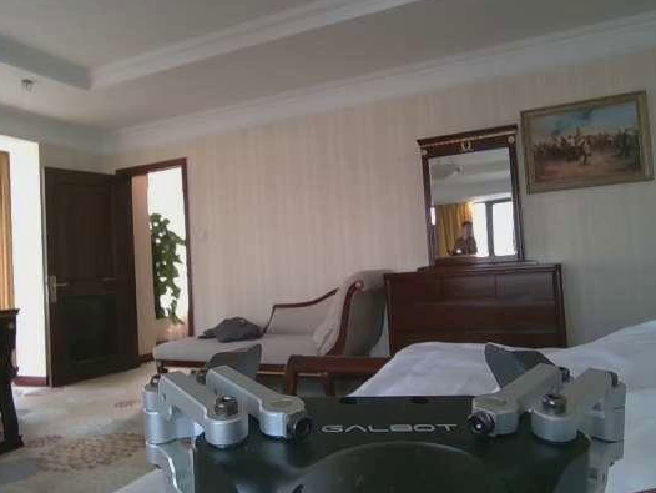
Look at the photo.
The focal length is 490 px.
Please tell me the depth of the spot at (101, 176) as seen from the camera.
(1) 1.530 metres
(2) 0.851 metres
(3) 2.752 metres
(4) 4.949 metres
4
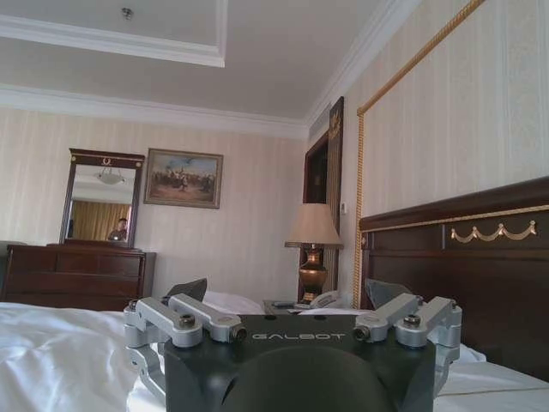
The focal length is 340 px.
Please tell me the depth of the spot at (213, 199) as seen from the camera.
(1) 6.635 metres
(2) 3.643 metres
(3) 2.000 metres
2
